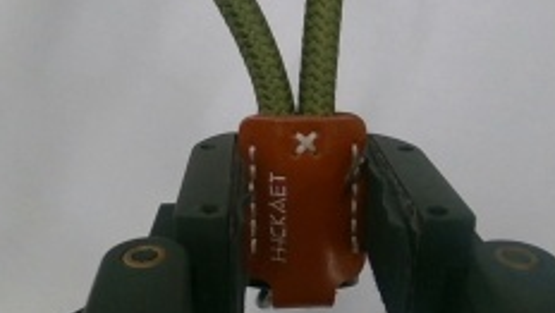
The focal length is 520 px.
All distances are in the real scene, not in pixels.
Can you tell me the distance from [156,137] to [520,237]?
0.154 metres

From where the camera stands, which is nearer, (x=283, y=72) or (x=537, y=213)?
(x=283, y=72)

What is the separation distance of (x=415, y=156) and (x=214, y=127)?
0.403 ft

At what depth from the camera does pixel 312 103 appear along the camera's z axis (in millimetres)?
96

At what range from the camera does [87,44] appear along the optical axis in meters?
0.207

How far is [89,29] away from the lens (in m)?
0.208

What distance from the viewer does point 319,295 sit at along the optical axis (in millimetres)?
97

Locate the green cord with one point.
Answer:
(324, 10)

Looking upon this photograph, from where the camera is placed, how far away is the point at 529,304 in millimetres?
65

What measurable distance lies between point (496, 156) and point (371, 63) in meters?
0.065

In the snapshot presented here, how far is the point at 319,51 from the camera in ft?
0.310

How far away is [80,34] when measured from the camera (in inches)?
8.16

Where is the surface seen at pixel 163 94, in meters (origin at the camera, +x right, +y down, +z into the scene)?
(-0.045, -0.025, 0.208)

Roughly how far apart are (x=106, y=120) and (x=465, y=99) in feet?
0.479

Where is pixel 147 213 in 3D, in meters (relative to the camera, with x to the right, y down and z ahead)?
(-0.051, 0.023, 0.203)

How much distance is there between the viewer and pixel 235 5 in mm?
95
